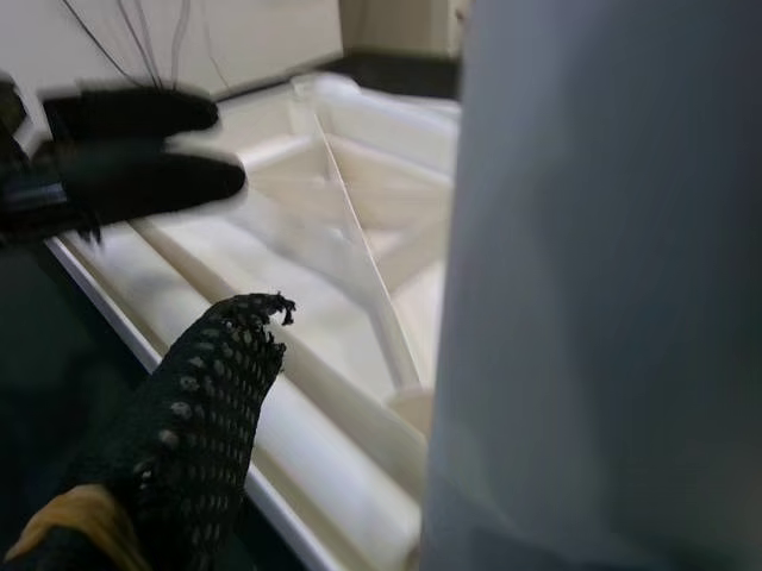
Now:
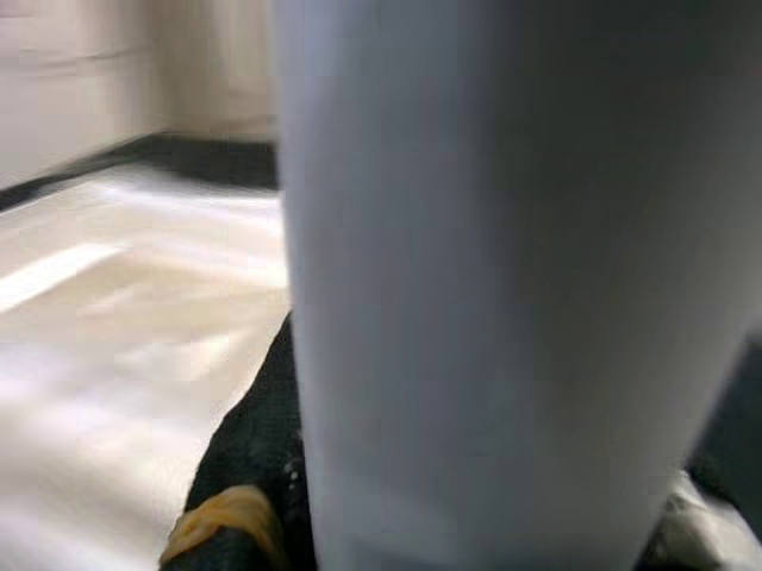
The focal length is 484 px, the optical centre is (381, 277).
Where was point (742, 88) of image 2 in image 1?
out of view
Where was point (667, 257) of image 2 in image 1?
out of view
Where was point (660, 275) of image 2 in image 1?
out of view
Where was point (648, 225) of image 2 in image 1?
out of view
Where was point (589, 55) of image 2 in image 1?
out of view
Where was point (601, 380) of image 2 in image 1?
out of view
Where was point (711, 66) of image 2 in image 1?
out of view
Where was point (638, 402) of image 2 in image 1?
out of view
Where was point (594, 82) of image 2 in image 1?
out of view
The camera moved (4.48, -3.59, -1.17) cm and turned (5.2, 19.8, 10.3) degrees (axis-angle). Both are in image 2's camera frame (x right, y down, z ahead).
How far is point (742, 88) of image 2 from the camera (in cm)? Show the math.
Match in image 1: out of view, so can't triangulate
Depth by eye ≈ 4.3 cm
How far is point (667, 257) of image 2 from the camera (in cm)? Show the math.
Match in image 1: out of view, so can't triangulate
Depth by eye ≈ 4.9 cm
